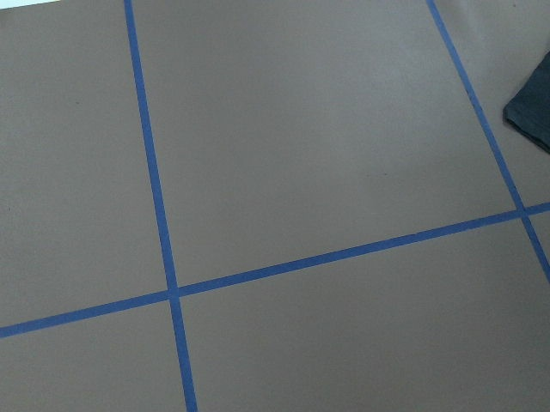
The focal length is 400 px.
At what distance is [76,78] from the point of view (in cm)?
48.0

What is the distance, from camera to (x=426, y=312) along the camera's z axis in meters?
0.420

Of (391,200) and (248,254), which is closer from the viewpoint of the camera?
(248,254)

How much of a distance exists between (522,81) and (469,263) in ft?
0.861

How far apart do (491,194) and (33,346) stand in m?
0.518

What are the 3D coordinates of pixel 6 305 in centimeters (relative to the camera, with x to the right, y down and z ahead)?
(-27.0, 9.7, 39.9)

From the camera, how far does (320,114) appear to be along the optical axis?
48.4 cm

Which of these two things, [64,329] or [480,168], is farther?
[480,168]

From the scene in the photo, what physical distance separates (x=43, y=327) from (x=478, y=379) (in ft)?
1.438

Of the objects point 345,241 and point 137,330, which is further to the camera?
point 345,241

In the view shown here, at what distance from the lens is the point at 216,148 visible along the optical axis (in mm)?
463

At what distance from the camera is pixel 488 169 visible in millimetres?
475

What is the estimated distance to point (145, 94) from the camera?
1.570ft

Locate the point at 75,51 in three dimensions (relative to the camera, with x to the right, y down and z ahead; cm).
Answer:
(-24.6, -19.3, 49.1)

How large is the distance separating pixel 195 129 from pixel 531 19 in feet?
1.596

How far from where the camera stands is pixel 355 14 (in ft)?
1.748

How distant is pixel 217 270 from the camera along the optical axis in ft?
1.380

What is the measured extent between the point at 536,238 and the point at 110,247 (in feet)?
1.547

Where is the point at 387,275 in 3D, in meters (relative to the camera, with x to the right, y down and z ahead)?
(0.120, 0.072, 0.430)

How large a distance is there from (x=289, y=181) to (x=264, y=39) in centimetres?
19.6

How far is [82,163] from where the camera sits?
0.448 meters
